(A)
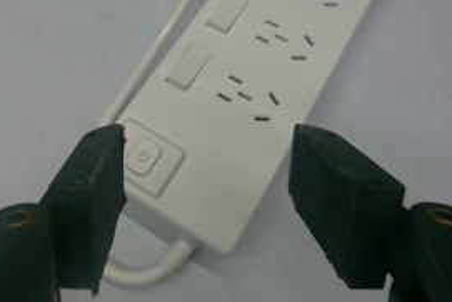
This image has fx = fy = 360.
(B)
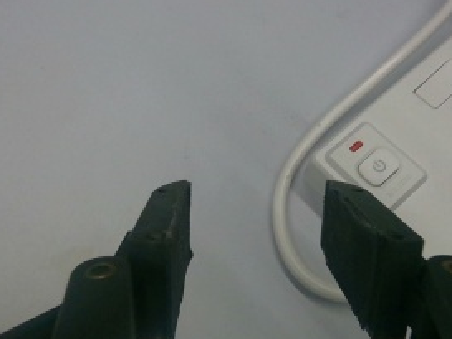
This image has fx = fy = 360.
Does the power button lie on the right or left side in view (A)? Left.
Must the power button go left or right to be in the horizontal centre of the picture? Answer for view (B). Left.
